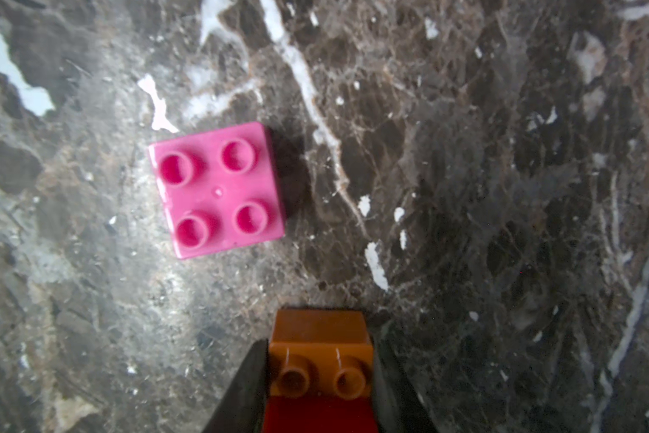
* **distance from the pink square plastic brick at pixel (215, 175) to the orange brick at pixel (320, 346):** 5.6 centimetres
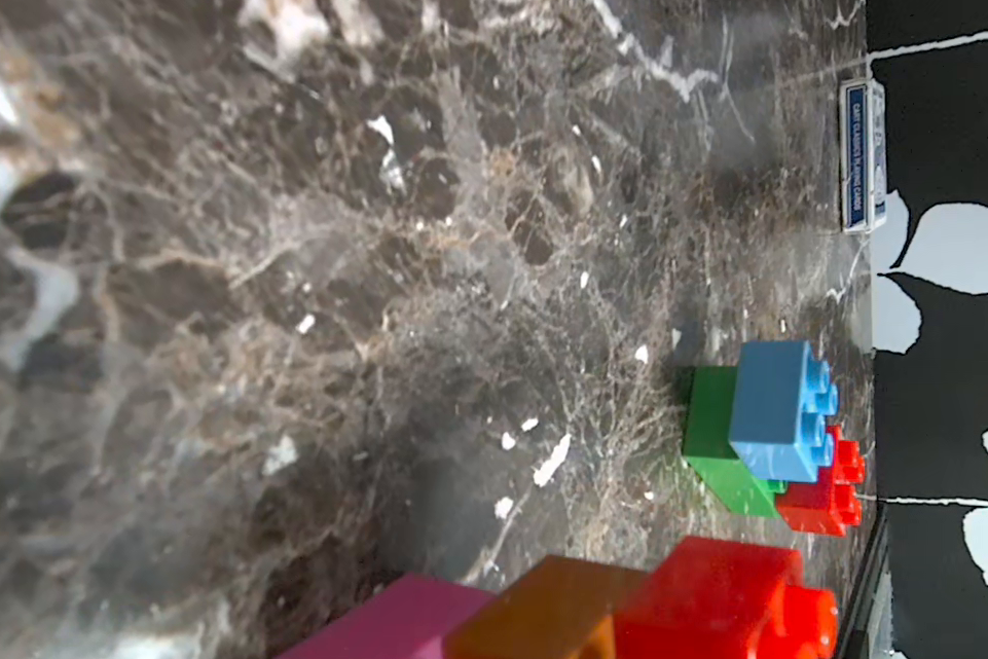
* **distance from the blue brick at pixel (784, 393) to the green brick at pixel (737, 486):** 5.0 centimetres
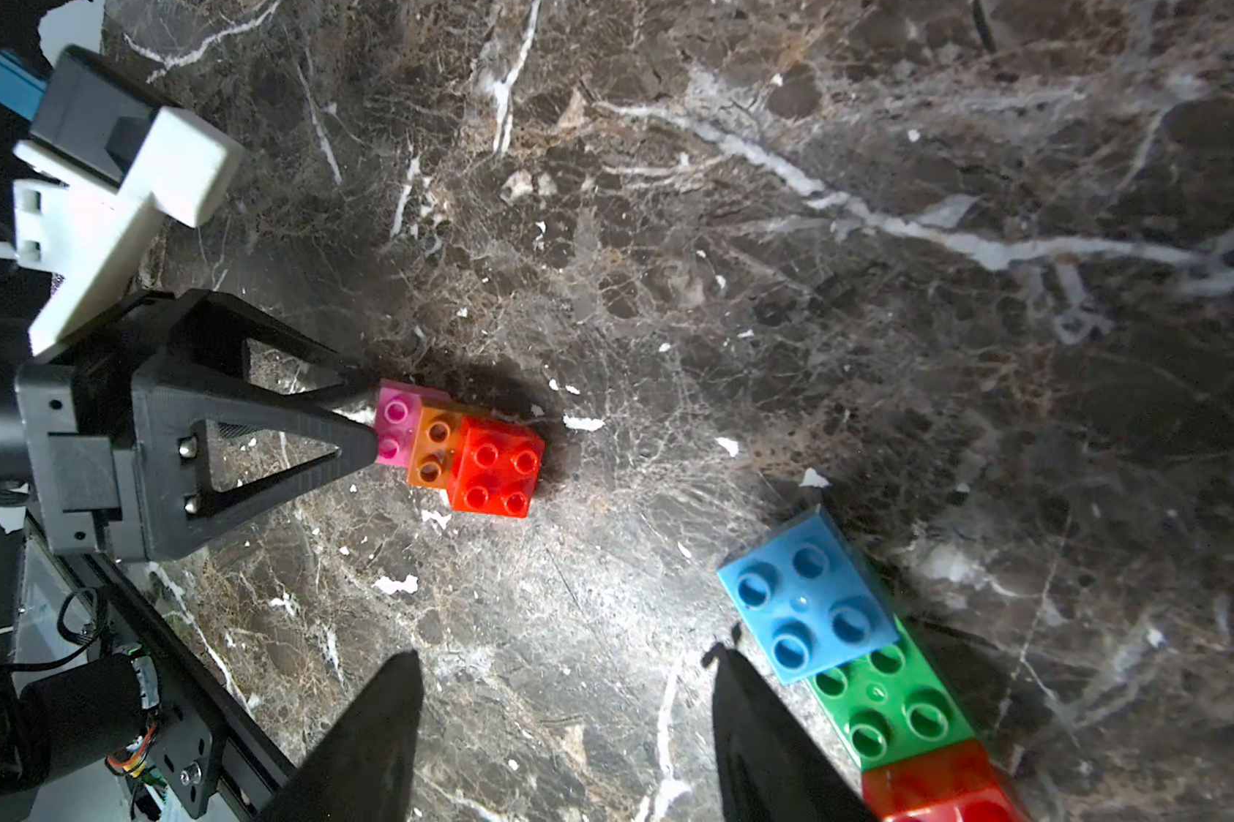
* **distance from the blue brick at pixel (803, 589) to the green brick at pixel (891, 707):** 4.3 centimetres
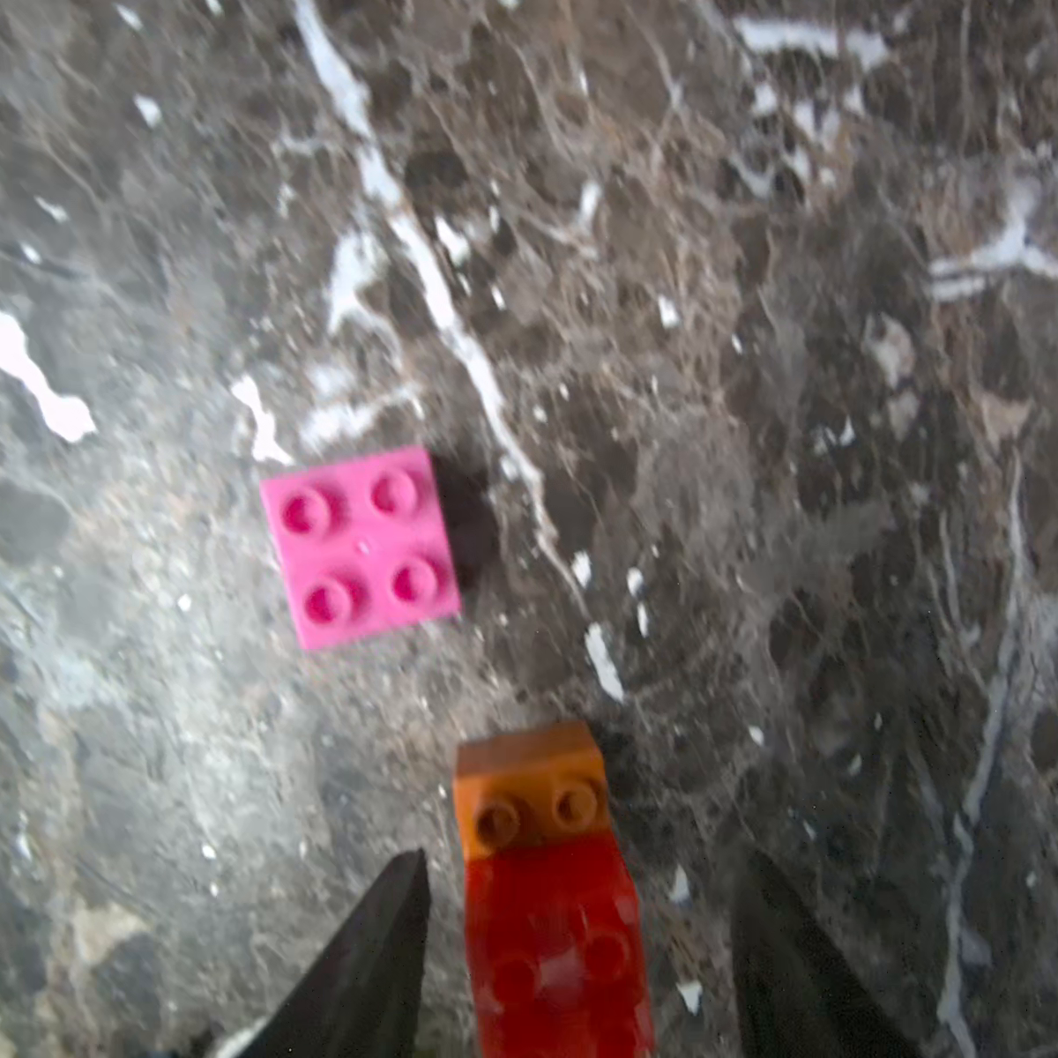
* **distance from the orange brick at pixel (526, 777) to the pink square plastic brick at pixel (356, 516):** 6.0 centimetres
